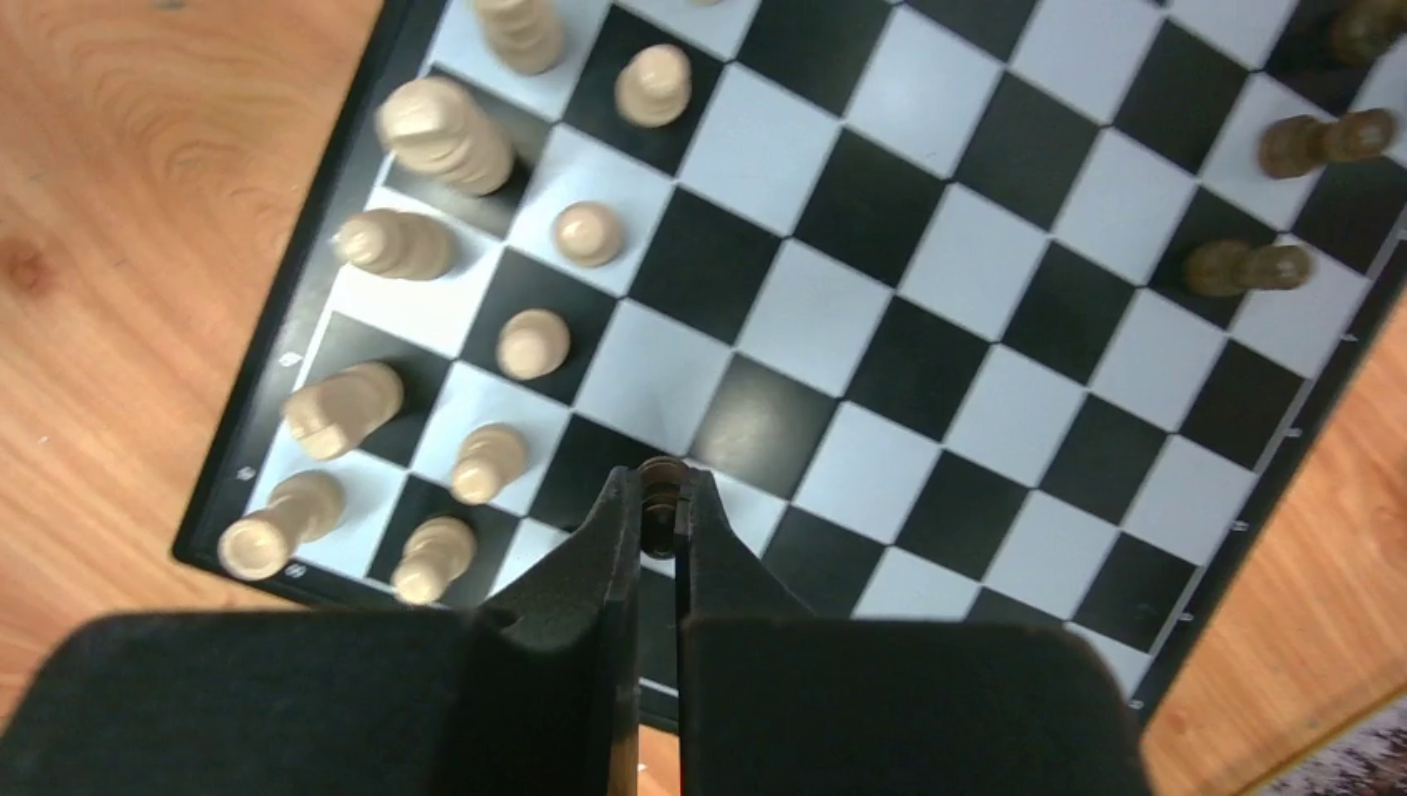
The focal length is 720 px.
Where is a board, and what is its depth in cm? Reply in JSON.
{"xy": [830, 315], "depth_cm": 18.6}
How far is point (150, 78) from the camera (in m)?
0.174
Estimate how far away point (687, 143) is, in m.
0.175
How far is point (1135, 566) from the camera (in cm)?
21.1
